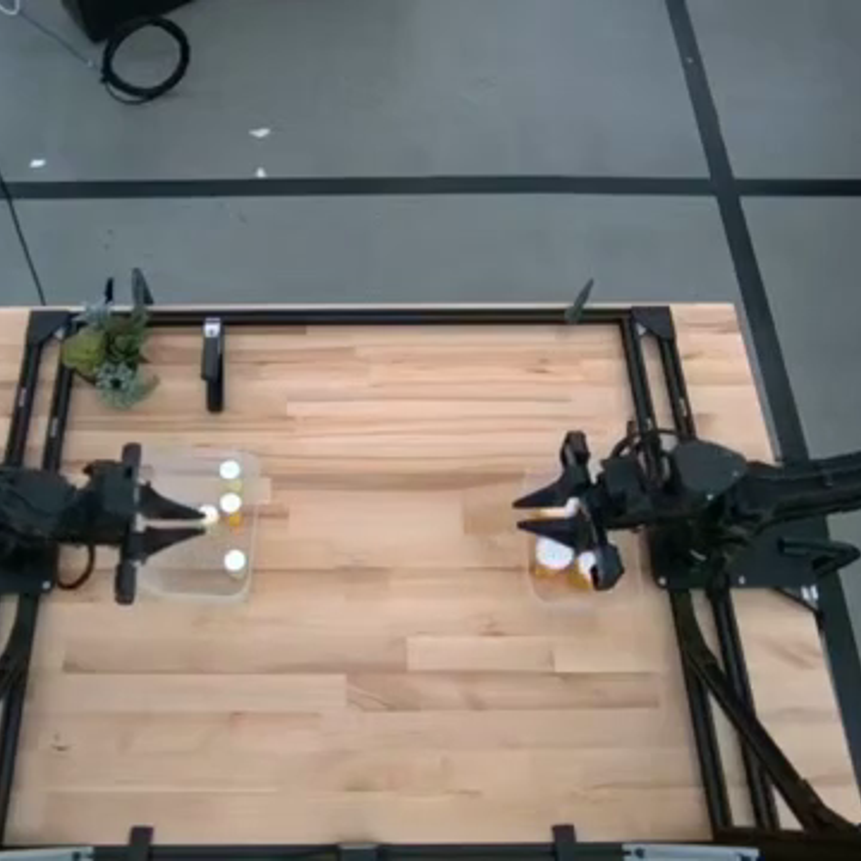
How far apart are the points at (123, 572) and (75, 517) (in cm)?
8.3
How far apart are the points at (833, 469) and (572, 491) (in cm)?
27.5
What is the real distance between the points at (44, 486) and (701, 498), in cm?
67.6
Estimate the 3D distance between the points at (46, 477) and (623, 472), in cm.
59.6
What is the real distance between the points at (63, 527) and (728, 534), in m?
0.764
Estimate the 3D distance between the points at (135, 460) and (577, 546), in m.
0.515
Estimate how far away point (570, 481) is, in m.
0.863
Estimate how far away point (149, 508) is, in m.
0.887
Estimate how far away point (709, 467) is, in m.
0.783
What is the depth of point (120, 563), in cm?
82.0
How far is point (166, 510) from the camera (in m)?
0.890
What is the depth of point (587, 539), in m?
0.829
